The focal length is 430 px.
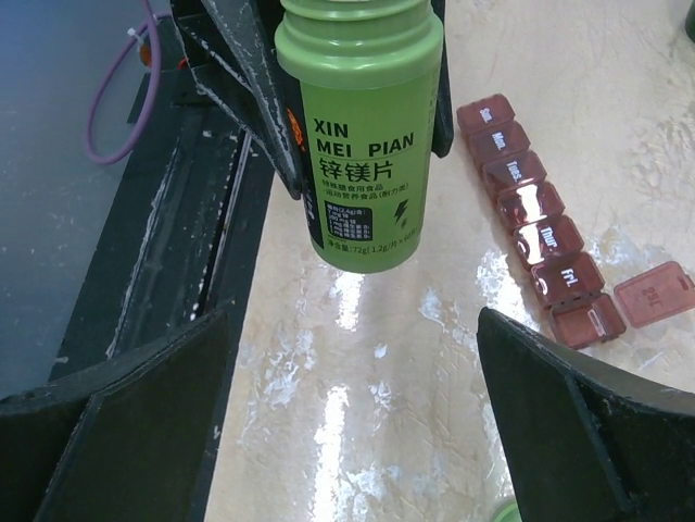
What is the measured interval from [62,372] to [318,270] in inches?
8.54

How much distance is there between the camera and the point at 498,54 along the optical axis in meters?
0.376

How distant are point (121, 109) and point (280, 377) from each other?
333mm

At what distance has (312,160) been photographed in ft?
0.456

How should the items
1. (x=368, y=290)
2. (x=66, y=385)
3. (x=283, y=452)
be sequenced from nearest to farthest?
1. (x=66, y=385)
2. (x=283, y=452)
3. (x=368, y=290)

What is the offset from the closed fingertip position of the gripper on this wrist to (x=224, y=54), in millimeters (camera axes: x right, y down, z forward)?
(-45, -93, 0)

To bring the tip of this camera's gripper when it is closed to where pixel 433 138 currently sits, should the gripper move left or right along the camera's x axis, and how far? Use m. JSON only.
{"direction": "right", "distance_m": 0.030}

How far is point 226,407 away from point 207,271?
0.110 metres

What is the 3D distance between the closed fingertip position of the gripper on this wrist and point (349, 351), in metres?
0.158

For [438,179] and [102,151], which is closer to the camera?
[438,179]

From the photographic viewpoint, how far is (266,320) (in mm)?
324

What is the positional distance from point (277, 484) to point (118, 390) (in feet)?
0.756

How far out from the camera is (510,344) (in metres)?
0.118

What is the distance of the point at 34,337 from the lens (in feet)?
1.143

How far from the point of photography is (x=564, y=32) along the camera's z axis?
372 millimetres

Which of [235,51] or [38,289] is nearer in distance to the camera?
[235,51]

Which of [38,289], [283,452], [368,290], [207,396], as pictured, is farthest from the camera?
[38,289]

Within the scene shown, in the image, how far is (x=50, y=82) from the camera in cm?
47.3

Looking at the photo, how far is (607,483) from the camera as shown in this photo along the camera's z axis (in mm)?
73

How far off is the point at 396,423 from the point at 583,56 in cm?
33.7

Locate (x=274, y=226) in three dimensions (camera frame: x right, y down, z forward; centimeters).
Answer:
(-6.8, -3.4, 35.3)

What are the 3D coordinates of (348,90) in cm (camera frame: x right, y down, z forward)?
(-0.2, -4.7, 11.4)

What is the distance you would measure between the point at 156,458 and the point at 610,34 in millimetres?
446

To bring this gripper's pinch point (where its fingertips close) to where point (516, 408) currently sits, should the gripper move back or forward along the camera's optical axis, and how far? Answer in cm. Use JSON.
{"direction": "back", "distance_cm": 3.6}

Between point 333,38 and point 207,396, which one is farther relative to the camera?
point 207,396

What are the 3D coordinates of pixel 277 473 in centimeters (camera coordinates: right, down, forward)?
(-5.2, 13.6, 28.1)

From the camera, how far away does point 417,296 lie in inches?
12.12
